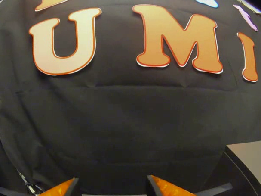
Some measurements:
Question: What distance is the spot at (103, 148) from the camera at (cm)? Digits only.
Answer: 54.5

Question: Give the depth of the spot at (29, 100) relative to the camera. Give it in cm. Digits only.
Answer: 50.0

Question: What distance is there between the spot at (173, 114) and the spot at (29, 100) (cm)? Digits only.
Answer: 61.3

